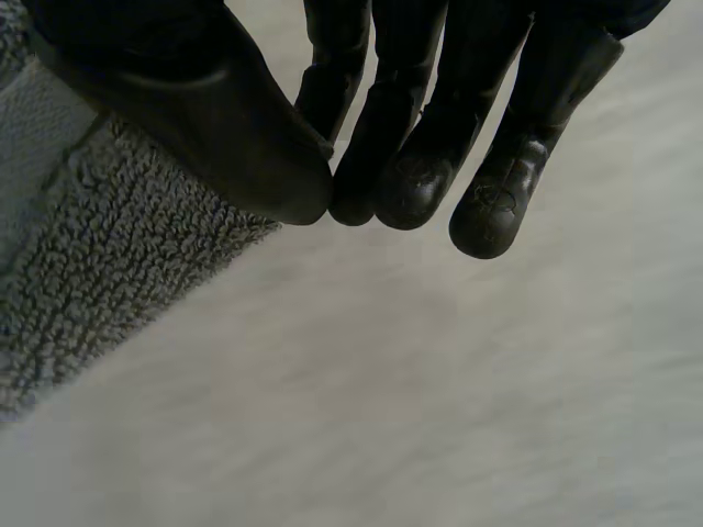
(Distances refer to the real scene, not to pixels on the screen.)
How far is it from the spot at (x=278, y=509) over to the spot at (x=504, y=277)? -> Roughly 37.9 centimeters
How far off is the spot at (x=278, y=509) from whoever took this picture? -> Roughly 47.5 centimeters
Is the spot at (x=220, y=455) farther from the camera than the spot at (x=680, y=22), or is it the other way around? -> The spot at (x=680, y=22)
